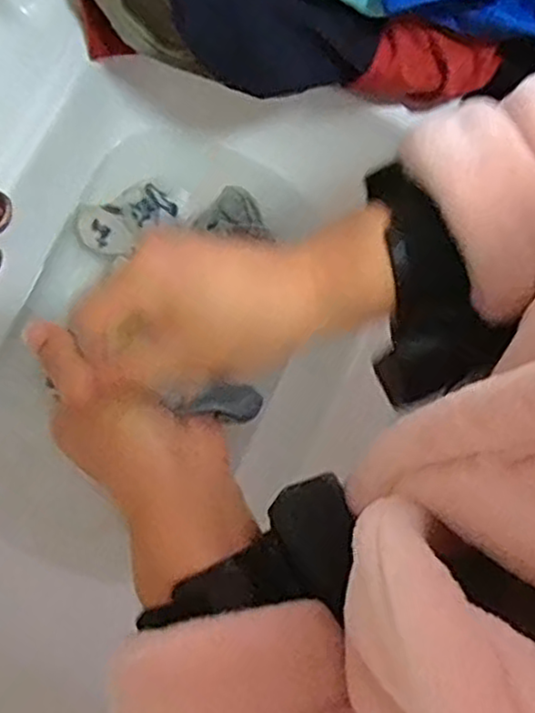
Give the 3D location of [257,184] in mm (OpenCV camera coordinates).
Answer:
(-10, -165, 683)

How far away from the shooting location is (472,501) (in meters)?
0.23

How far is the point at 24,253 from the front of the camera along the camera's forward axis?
0.63 meters

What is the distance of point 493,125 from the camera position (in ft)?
0.97

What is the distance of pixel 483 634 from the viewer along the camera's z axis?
17.6 centimetres

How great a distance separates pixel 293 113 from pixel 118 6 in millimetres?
176

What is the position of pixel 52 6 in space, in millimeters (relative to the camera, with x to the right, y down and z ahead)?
(-181, -295, 593)

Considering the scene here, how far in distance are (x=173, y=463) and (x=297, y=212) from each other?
0.41 meters

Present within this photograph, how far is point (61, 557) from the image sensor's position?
0.62 m

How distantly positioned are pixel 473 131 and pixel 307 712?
0.23 meters

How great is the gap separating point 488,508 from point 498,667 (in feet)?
0.21

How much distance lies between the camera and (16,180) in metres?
0.62

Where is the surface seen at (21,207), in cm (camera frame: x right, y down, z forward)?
(-21.6, -13.1, 62.2)

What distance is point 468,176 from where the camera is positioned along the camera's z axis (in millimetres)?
287

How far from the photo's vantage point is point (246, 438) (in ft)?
1.99

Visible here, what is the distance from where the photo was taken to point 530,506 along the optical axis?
211 millimetres
